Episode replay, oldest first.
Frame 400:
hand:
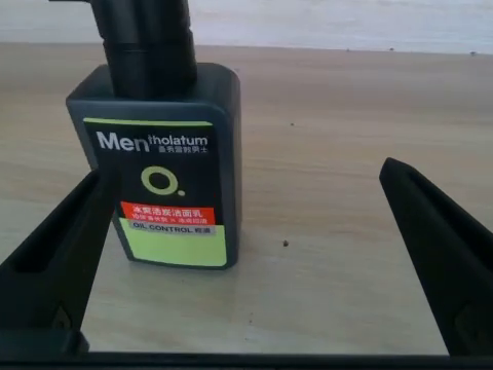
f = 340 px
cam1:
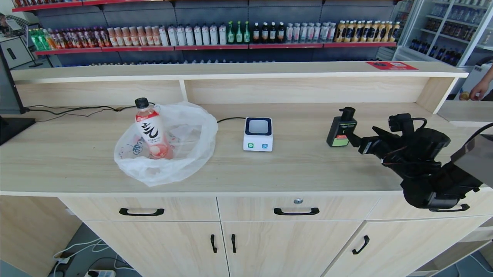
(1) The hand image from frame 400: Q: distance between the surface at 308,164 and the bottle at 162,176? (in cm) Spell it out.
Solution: thirteen centimetres
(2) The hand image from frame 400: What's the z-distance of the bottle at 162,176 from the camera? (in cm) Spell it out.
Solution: fourteen centimetres
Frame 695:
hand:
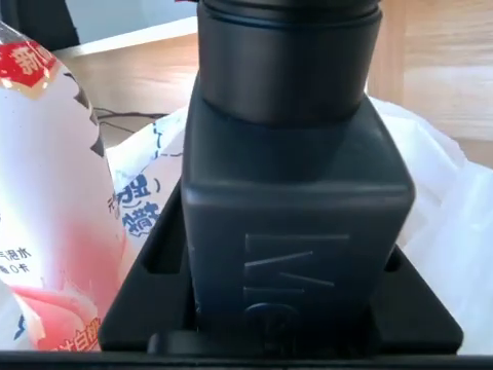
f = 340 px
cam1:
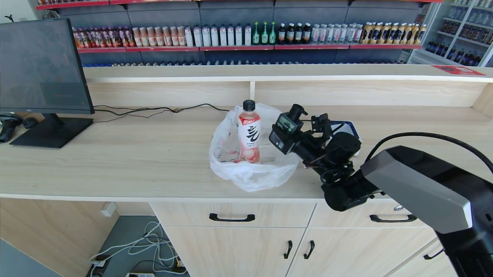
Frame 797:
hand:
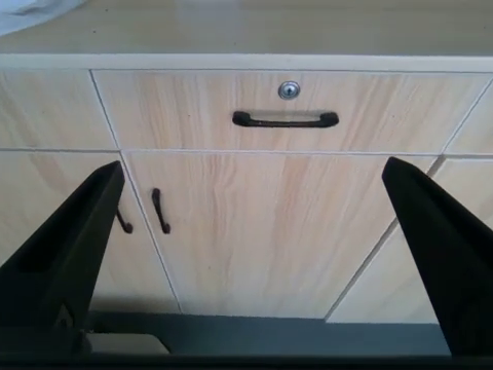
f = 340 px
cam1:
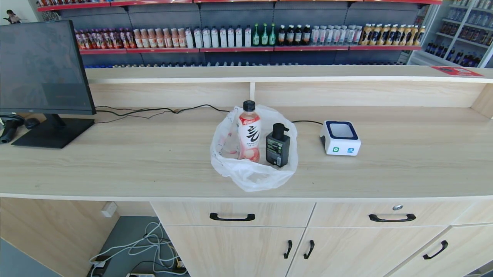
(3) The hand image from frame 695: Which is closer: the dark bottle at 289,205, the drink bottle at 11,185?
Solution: the dark bottle
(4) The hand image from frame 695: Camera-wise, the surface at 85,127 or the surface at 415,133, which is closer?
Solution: the surface at 85,127
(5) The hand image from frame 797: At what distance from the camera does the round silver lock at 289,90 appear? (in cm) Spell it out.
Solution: thirty-seven centimetres
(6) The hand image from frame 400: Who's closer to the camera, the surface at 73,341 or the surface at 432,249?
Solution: the surface at 73,341
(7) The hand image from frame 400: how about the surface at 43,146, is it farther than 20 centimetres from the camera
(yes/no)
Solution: yes
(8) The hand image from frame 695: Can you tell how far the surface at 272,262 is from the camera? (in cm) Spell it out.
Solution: six centimetres
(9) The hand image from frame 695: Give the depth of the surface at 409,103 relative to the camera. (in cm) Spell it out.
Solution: thirty-seven centimetres
